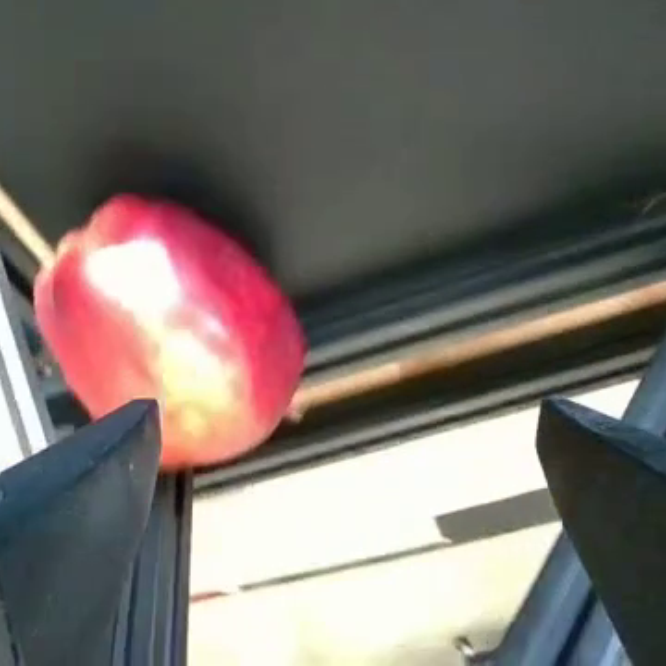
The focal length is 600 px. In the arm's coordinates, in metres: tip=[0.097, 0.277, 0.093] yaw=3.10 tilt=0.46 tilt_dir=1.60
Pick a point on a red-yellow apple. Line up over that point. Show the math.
Red-yellow apple: at (172, 352)
Spot straight below the gripper: (337, 164)
Error right in the image ≈ -0.041 m
Error up in the image ≈ -0.014 m
Image right, in the arm's axes = (cos(yaw), sin(yaw)) = (cos(3.10), sin(3.10)) = (-0.999, 0.042)
Image up, in the arm's axes = (-sin(yaw), cos(yaw)) = (-0.042, -0.999)
Move = error right * image right + error up * image up = -0.041 * (-0.999, 0.042) + (-0.014) * (-0.042, -0.999) = (0.042, 0.012) m
Goal = tip + move = (0.097, 0.277) + (0.042, 0.012) = (0.139, 0.289) m
Distance to move = sqrt(0.042^2 + 0.012^2) = 0.044 m
Lined up before the move (within 0.02 m)? 0.044 >= 0.02, so no
